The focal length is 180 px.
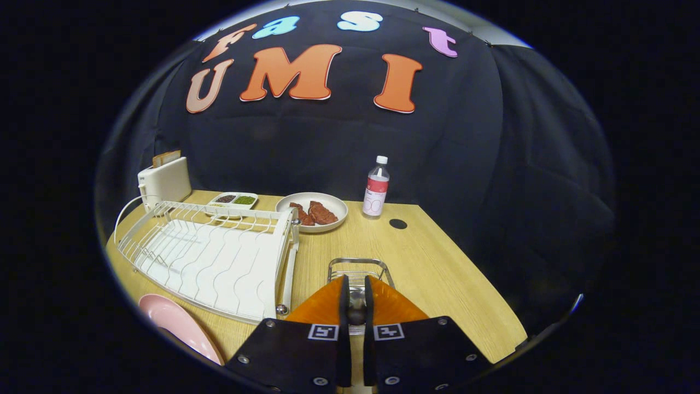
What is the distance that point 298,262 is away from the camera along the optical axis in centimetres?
29.6

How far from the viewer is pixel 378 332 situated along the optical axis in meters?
0.06

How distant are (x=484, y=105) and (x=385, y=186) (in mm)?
636

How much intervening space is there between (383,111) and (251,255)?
1.972 feet

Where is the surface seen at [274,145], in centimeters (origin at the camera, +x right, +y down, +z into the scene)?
(-27.7, -23.2, 54.7)

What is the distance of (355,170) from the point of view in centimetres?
61.5

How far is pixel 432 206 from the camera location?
703 millimetres

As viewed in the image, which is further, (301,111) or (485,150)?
(485,150)

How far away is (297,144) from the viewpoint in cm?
55.5

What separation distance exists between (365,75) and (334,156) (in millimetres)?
355

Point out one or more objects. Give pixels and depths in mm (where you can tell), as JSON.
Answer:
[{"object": "wooden worktop", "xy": [437, 273], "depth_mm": 297}, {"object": "spoon", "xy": [356, 306]}, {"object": "round pink plate", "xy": [178, 323]}, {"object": "white wire dish rack", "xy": [213, 257]}, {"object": "small wire basket", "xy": [358, 268]}]

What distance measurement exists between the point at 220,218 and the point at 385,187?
43.7 centimetres

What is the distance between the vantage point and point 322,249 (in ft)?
1.11

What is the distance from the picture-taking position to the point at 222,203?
0.42 m

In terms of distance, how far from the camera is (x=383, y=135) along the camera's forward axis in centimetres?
56.7

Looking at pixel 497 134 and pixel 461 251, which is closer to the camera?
pixel 461 251

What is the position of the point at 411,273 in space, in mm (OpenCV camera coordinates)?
(106, 147, 298)

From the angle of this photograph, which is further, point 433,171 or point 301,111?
point 433,171
